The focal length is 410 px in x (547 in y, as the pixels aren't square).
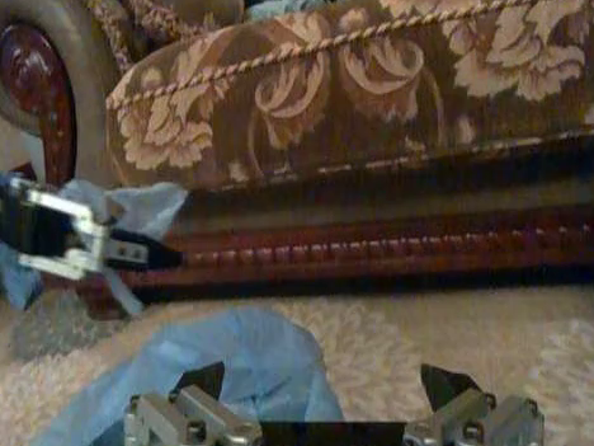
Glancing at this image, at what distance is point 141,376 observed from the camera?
0.324 metres

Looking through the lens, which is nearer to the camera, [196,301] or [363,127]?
[363,127]

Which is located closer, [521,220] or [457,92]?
[457,92]

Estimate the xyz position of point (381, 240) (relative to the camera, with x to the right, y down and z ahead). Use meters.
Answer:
(0.170, 0.028, 0.833)

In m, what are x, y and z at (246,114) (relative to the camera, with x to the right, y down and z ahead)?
(-0.089, -0.143, 0.739)

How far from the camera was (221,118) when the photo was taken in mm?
749

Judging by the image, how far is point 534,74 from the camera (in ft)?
2.070

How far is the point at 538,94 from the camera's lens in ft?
2.078

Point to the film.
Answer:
[231,365]

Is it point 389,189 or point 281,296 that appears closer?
point 389,189

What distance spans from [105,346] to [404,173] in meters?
0.729

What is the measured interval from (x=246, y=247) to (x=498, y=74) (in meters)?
0.536

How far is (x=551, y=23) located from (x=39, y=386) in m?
1.079

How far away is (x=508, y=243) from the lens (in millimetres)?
782

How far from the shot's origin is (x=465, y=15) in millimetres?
646

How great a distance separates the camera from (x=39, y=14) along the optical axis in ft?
2.767

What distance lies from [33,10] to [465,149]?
857 millimetres

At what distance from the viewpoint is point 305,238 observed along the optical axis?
2.843 feet
